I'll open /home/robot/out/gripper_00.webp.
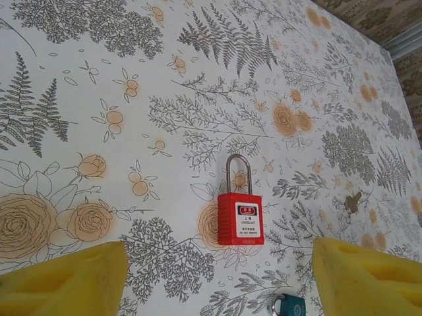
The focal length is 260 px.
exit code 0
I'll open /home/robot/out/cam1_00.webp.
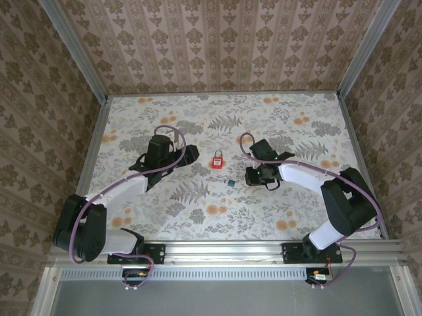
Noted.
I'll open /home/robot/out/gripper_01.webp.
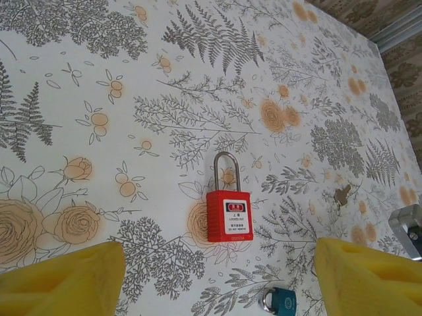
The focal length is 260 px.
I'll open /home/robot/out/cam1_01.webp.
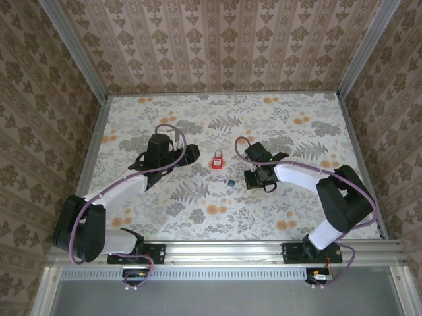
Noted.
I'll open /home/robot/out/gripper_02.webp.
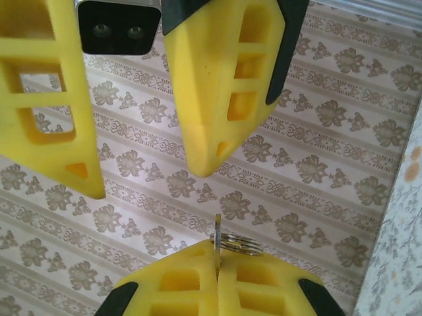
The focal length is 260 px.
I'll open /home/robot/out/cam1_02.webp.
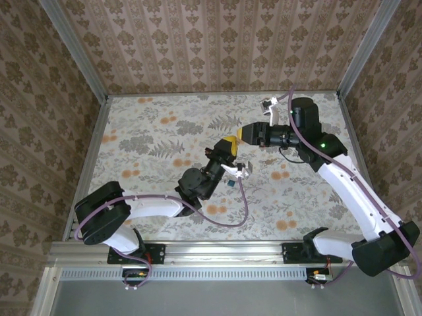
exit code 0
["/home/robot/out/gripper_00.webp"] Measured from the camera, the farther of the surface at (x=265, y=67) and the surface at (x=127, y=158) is the surface at (x=265, y=67).
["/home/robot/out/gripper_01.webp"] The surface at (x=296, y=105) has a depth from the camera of 0.37 metres.
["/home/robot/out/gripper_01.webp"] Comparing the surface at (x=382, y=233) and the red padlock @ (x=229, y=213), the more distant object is the surface at (x=382, y=233).
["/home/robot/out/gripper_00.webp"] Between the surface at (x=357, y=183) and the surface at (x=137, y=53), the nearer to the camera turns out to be the surface at (x=137, y=53).
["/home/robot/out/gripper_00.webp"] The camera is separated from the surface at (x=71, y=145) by 0.18 metres.
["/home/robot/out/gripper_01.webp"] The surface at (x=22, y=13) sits 0.20 metres from the camera.
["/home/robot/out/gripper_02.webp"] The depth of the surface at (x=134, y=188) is 0.61 metres.
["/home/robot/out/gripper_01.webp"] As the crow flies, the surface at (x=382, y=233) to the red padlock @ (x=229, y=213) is 0.33 metres.
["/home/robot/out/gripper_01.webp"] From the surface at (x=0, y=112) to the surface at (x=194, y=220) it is 0.16 metres.
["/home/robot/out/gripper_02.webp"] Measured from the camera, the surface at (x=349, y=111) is 0.60 metres away.
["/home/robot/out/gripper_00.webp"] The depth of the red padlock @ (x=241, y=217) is 0.23 metres.
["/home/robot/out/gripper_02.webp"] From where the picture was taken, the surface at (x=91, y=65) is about 0.66 metres away.
